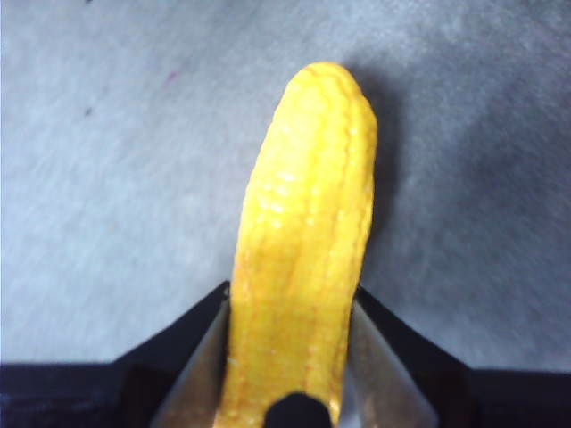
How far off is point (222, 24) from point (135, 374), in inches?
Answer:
My estimate is 5 in.
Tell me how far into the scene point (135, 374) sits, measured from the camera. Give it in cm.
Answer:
It's 7 cm away.
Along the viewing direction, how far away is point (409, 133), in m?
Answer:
Looks like 0.14 m.
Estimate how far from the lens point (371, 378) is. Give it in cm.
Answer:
Approximately 11 cm.
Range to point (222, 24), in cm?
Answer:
Estimated at 14 cm.
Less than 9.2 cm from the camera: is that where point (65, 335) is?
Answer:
no
